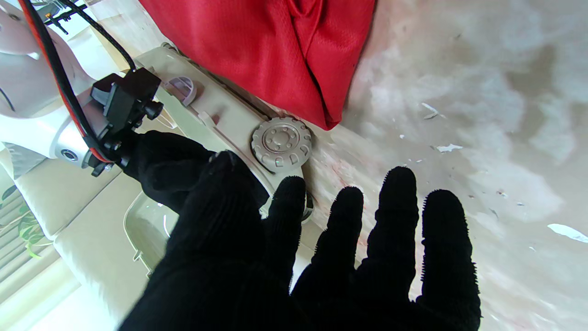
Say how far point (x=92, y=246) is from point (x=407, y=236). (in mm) 646 mm
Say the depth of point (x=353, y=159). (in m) 0.221 m
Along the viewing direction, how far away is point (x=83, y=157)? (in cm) 21.2 cm
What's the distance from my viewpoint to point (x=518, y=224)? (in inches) 5.6 in
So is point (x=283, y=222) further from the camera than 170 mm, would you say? no
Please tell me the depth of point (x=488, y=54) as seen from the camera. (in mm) 99 mm
